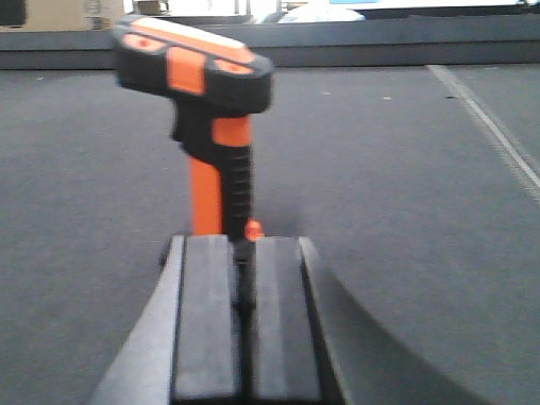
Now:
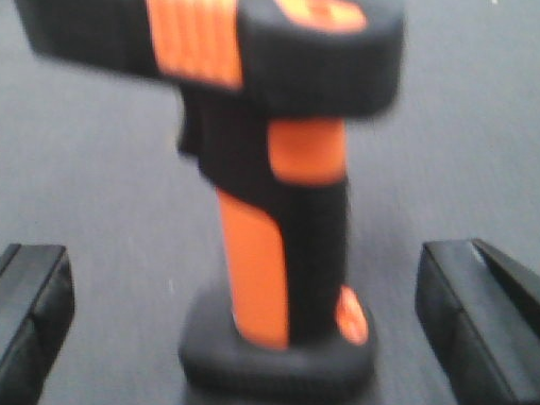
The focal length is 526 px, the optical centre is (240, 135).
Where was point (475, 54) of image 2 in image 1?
[366, 129]
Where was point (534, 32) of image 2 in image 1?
[408, 117]
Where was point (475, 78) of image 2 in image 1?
[362, 142]
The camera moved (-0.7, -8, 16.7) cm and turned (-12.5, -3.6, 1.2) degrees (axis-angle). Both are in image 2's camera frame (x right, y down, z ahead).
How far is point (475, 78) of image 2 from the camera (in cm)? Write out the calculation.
In image 1: (362, 142)
Lens distortion: small
Without the rotation = (362, 142) rotated by (12.5, 3.6, -1.2) degrees = (400, 22)
Shift in x = 400 - 475 = -75 px
Pixels from centre = 400 - 240 = 160 px
Depth = (focal length * move right - pixels from centre * move ahead) / shift = (526 * (-0.7) - 160 * 16.7) / (-75) = (-368.2 - 2672) / (-75) = -3040.2 / (-75) = 40.5 cm
